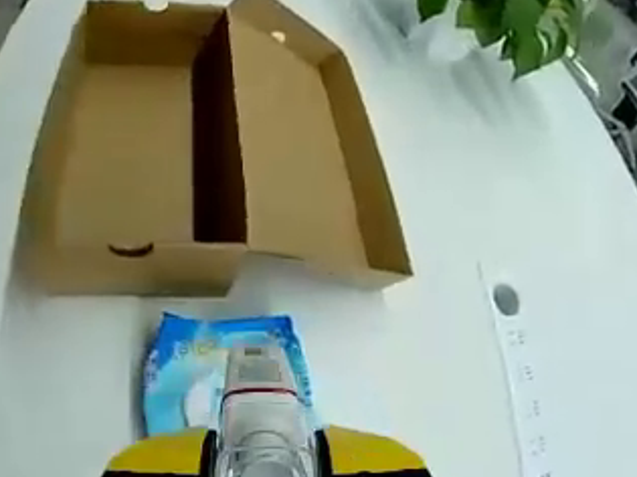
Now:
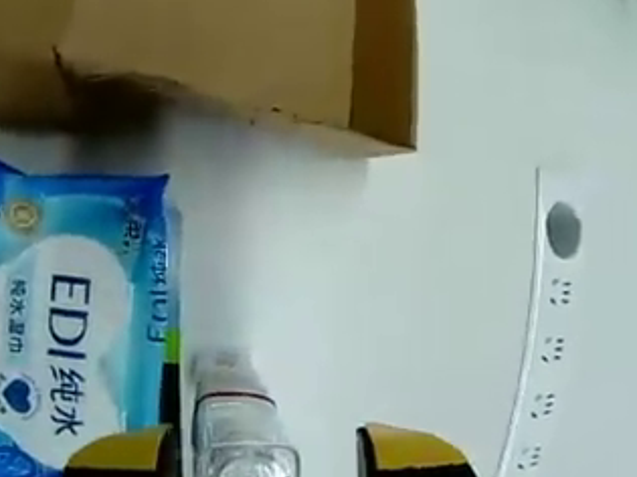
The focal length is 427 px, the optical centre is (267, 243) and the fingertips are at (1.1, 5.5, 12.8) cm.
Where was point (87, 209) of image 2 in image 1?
[249, 339]
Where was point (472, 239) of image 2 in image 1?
[451, 319]
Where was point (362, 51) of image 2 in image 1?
[363, 216]
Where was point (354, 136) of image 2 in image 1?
[376, 272]
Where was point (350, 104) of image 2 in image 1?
[366, 252]
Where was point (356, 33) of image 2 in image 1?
[356, 204]
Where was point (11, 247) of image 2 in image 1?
[201, 372]
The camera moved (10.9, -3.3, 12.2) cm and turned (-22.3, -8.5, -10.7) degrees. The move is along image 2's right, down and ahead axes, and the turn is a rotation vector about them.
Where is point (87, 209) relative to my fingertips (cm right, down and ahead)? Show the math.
Match in image 1: (249, 339)
Lens distortion: small
With the camera's turn undone = (249, 339) rotated by (22.3, 8.5, 10.7) degrees = (311, 172)
Shift in x = 311 − 87 = 224 px
Pixels from centre = 311 − 267 = 44 px
Depth = (focal length × move right − pixels from centre × move ahead) ÷ shift = (427 × 10.9 − 44 × 12.2) ÷ 224 = (4654.3 − 536.8) ÷ 224 = 4117.5 ÷ 224 = 18.4 cm
Right of the camera ≈ -8.2 cm
Down from the camera ≈ -1.6 cm
Offset = (right, down, depth) − fingertips = (-8.2, -1.6, 18.4) − (1.1, 5.5, 12.8) = (-9.3, -7.1, 5.6) cm
Between the fingers? no
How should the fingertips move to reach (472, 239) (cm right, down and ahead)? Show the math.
Match in image 1: (451, 319)
Lens distortion: too large to triangulate
Depth ≈ 24.5 cm
Right of the camera ≈ 12.8 cm
Down from the camera ≈ -0.3 cm
Offset = (right, down, depth) − fingertips = (12.8, -0.3, 24.5) − (1.1, 5.5, 12.8) = (11.7, -5.8, 11.7) cm
Between the fingers? no
